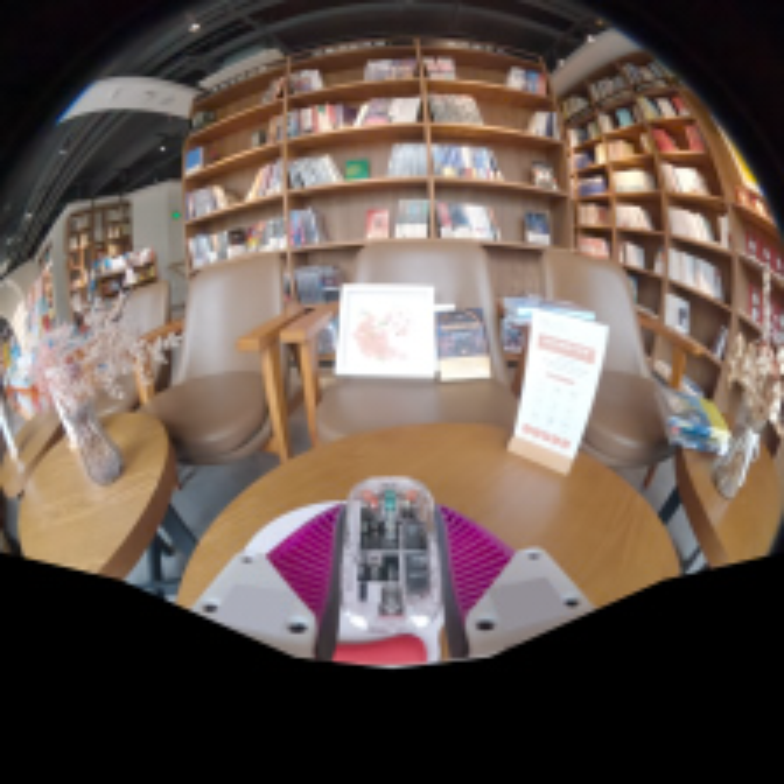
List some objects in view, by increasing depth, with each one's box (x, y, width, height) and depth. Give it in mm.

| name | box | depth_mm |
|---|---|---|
| white sign with wooden base | [508, 312, 101, 164] | 354 |
| brown leather chair | [542, 248, 158, 221] | 618 |
| brown leather chair | [140, 256, 161, 210] | 835 |
| book | [438, 308, 52, 74] | 898 |
| white framed picture | [336, 284, 102, 94] | 937 |
| brown leather chair | [280, 238, 238, 206] | 953 |
| brown leather chair | [94, 280, 78, 136] | 998 |
| book | [532, 161, 24, 28] | 1397 |
| book | [396, 200, 34, 38] | 1598 |
| book | [343, 158, 28, 24] | 1614 |
| book | [525, 210, 28, 35] | 1614 |
| book | [364, 210, 24, 28] | 1838 |

